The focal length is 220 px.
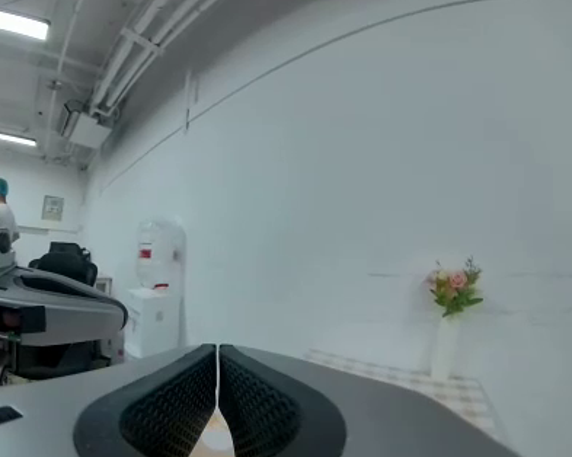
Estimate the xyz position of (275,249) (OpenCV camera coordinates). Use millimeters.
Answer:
(-44, 94, 986)

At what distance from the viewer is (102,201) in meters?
2.574

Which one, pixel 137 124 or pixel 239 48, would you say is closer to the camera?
pixel 239 48

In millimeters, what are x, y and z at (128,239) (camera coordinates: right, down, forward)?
(-1605, 108, 1879)

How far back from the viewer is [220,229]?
3.866ft

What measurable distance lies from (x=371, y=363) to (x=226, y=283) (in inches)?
30.17

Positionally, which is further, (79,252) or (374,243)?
(79,252)

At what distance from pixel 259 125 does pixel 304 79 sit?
329mm

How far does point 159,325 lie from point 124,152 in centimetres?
235.5

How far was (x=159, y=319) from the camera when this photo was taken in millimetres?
1141

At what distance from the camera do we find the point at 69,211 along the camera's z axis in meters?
3.274

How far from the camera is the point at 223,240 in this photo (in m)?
1.158

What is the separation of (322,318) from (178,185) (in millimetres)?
1306

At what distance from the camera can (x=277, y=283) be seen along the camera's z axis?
96.1 cm

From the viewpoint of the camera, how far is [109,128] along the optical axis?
225.8 centimetres

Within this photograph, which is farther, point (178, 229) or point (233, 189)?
point (178, 229)

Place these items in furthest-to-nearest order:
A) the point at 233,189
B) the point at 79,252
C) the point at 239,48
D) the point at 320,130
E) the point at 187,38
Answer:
the point at 187,38 > the point at 79,252 > the point at 239,48 > the point at 233,189 > the point at 320,130

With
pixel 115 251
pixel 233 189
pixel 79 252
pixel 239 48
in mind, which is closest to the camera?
pixel 233 189

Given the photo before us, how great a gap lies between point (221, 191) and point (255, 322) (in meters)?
0.736

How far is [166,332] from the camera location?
46.25 inches

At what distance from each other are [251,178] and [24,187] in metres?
5.112

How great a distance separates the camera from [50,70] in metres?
1.329

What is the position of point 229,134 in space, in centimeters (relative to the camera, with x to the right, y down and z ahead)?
(-32.0, -57.1, 123.6)
